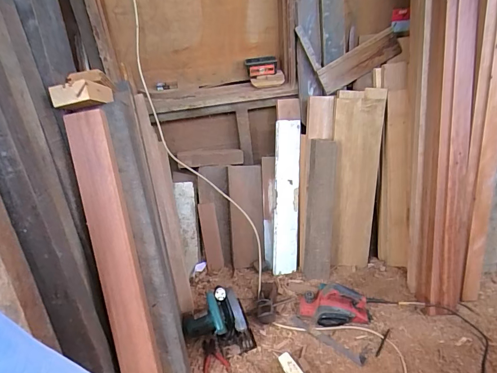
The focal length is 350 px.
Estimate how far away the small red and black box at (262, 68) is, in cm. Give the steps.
Endpoints: (244, 66), (277, 62)
Physical span ~ 14.0 cm
Apparent span = sqrt((277 - 244)**2 + (66 - 62)**2) = 33 px
Depth = focal length * physical span / apparent span = 350 * 14.0 / 33 = 148.5 cm
